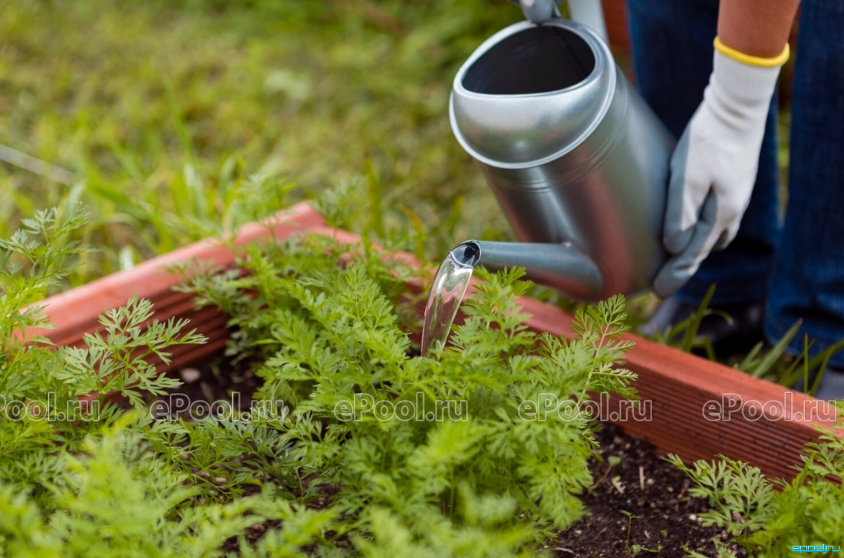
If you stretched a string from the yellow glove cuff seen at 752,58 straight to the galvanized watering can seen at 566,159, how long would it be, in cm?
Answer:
19.5
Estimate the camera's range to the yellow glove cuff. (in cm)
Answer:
111.4
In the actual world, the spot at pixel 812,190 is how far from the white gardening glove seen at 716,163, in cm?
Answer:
12.8
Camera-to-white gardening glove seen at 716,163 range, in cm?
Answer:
116.4
